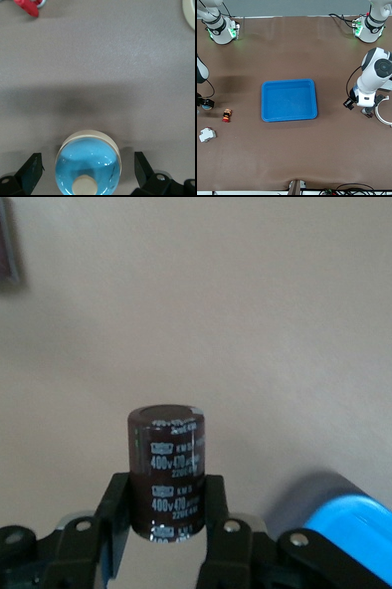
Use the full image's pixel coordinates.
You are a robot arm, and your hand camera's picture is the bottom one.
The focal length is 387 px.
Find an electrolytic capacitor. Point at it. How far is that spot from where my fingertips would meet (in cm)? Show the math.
Where the fingertips would meet: at (167, 510), depth ~ 16.4 cm
Electrolytic capacitor: at (166, 472), depth ~ 13.5 cm
Forward = object depth - fingertip depth = 13.5 - 16.4 = -2.9 cm
Right of the fingertips ~ 0.2 cm
Down from the fingertips ~ -2.5 cm
Total distance = sqrt(forward**2 + right**2 + down**2) = sqrt((-2.9)**2 + 0.2**2 + (-2.5)**2) = 3.8 cm
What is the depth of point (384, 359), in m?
0.312
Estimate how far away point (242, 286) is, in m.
0.290
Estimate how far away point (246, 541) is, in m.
0.111
